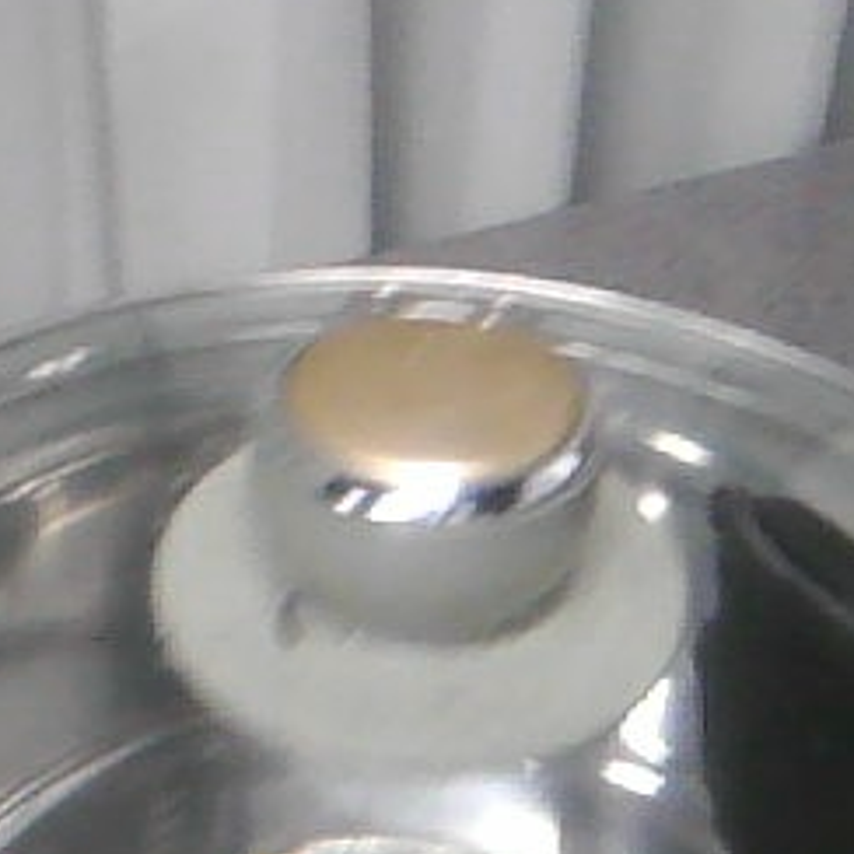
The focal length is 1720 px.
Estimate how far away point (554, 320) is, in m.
0.337
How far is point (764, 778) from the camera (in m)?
0.104
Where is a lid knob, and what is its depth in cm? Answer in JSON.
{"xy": [425, 460], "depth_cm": 19.9}
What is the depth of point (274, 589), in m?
0.214
